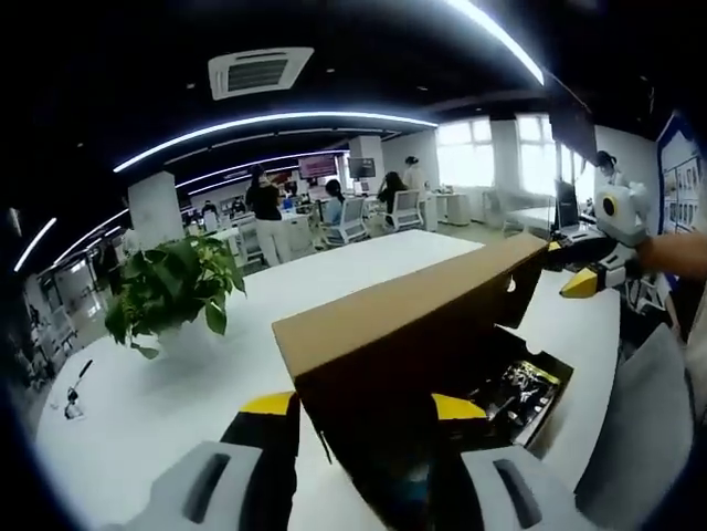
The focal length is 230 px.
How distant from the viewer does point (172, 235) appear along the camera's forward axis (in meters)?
3.697

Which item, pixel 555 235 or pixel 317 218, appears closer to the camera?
pixel 555 235

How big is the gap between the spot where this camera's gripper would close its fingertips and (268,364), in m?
0.382

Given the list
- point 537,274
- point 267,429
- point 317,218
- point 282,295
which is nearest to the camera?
point 267,429

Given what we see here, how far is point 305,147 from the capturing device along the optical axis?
545.6 cm

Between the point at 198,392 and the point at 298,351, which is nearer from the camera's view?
the point at 298,351

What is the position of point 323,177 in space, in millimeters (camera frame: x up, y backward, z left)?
(1688, -3241, 633)

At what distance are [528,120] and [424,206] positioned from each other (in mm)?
3018

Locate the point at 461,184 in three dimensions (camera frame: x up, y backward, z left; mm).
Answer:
(2327, -4532, -2170)

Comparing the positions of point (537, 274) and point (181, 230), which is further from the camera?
point (181, 230)

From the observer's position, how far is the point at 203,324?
421mm

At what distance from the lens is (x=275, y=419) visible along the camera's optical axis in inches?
2.93

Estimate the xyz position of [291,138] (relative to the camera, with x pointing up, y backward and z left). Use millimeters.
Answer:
(3686, -4691, 1816)

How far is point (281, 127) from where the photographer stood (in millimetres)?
3819

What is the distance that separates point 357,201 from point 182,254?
270.4 cm

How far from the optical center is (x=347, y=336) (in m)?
0.102

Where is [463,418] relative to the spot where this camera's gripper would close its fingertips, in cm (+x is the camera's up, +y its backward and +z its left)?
(-0.6, 4.2, -4.5)

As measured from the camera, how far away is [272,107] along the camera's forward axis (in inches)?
108.84

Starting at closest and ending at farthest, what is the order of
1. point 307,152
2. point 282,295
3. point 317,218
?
1. point 282,295
2. point 317,218
3. point 307,152

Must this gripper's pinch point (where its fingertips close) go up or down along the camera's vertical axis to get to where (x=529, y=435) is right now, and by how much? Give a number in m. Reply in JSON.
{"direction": "down", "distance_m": 0.114}

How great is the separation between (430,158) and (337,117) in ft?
7.984

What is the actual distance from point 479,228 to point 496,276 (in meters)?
4.700

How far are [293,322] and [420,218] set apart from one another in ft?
10.883

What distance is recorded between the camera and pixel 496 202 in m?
3.982

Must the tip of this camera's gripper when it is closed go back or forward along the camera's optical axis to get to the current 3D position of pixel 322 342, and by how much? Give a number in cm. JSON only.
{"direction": "back", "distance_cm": 2.5}

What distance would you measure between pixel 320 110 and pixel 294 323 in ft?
14.800

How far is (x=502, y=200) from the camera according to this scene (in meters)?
3.877
